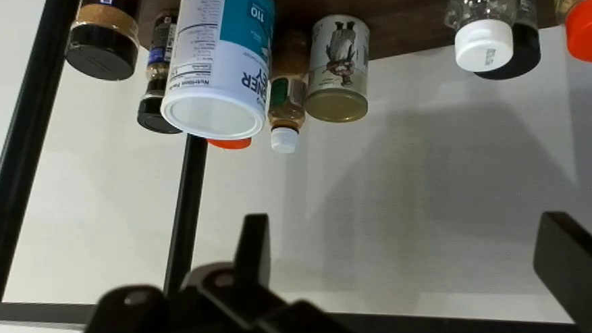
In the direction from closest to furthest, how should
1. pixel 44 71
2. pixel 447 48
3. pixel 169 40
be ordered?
1. pixel 44 71
2. pixel 169 40
3. pixel 447 48

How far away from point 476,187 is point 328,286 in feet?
0.78

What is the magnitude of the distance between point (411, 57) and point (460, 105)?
0.11m

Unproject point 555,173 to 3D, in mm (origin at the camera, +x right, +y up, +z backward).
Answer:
(318, -8, -596)

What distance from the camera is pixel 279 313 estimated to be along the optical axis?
0.311 ft

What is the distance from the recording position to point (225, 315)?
106 mm

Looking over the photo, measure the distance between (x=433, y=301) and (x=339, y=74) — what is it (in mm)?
306

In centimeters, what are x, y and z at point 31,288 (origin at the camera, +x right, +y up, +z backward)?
(-48.8, -22.7, -92.5)

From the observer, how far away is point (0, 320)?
0.34 meters

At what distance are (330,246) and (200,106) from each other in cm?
30.5

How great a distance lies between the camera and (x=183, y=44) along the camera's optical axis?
49.0 cm

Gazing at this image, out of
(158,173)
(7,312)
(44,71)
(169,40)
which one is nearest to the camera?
(7,312)

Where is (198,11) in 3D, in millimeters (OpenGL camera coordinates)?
(-95, 151, -496)

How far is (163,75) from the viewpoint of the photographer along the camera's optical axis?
54.0 cm

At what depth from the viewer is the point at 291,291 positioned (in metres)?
0.69

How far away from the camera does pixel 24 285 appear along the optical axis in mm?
935

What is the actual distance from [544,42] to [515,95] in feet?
0.26

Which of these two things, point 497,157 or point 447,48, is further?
point 447,48

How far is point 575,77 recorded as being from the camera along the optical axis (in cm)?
62.1

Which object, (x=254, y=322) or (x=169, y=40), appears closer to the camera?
(x=254, y=322)

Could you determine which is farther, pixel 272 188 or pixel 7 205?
pixel 272 188

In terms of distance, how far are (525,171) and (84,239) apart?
2.441 feet

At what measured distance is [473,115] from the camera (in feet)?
2.17
